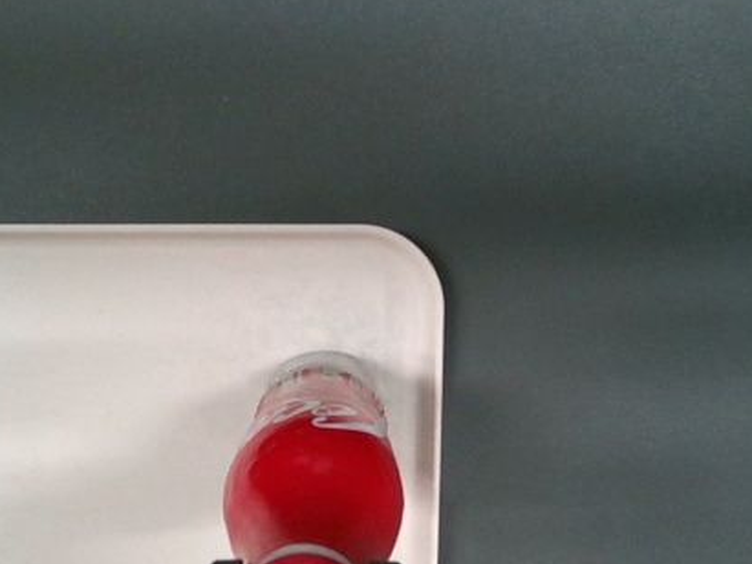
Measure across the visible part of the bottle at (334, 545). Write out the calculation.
True size ≈ 3.9 cm
Opposite edges: (231, 545), (394, 545)
Apparent size = 394 − 231 = 163 px
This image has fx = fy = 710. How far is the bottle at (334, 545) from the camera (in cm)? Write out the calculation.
Depth = focal length × true size ÷ apparent size = 710 × 3.9 ÷ 163 = 17.0 cm
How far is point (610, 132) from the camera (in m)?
0.29
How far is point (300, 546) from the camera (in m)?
0.14
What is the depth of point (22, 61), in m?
0.28
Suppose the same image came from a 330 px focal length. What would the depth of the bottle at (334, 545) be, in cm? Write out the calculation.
Depth = focal length × true size ÷ apparent size = 330 × 3.9 ÷ 163 = 7.9 cm
